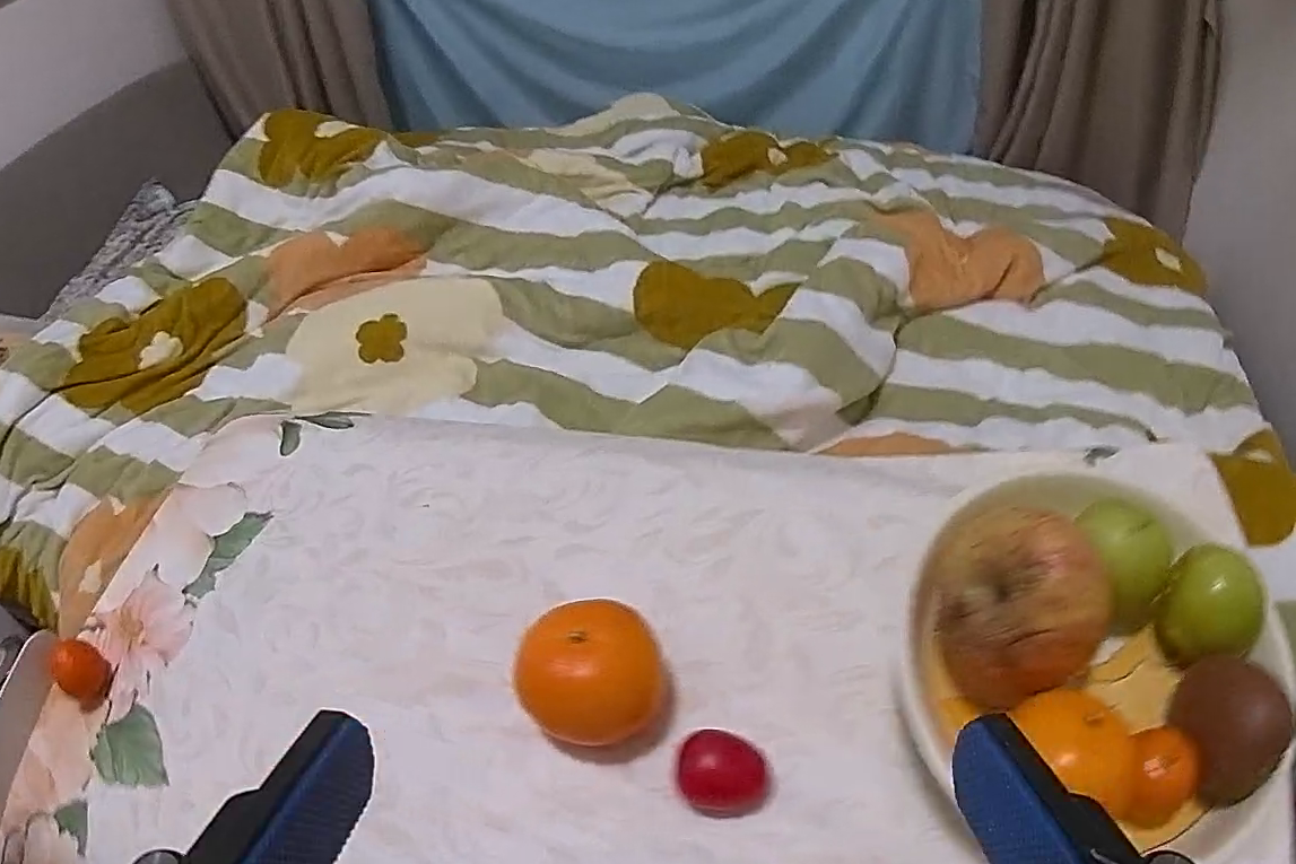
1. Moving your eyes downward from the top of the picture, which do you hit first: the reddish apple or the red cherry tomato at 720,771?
The reddish apple
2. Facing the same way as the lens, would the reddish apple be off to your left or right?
Right
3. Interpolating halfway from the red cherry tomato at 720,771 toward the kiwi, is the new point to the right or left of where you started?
Right
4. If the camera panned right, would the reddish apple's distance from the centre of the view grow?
No
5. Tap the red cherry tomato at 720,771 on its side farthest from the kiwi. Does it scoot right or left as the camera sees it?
Right
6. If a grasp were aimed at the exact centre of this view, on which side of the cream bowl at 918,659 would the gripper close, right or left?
Left
